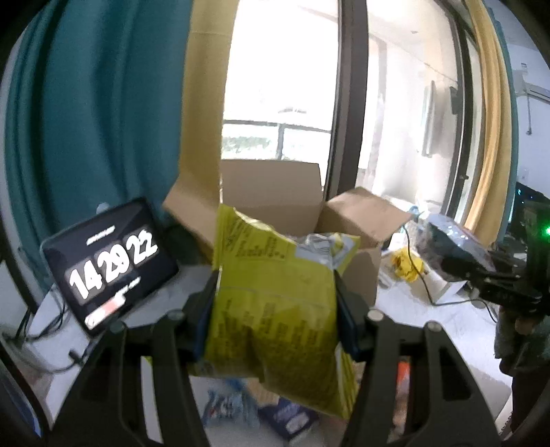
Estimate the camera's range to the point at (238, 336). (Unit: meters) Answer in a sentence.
The depth of the point at (238, 336) is 0.076 meters.
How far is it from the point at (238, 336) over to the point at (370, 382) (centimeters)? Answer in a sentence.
Measured point to point, the point at (238, 336) and the point at (370, 382) are 5.4 centimeters apart.
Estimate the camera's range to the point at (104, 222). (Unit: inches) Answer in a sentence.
From the lens, the point at (104, 222) is about 11.3 inches away.
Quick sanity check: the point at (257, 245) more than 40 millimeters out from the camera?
Yes.
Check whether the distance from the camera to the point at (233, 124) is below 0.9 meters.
No.
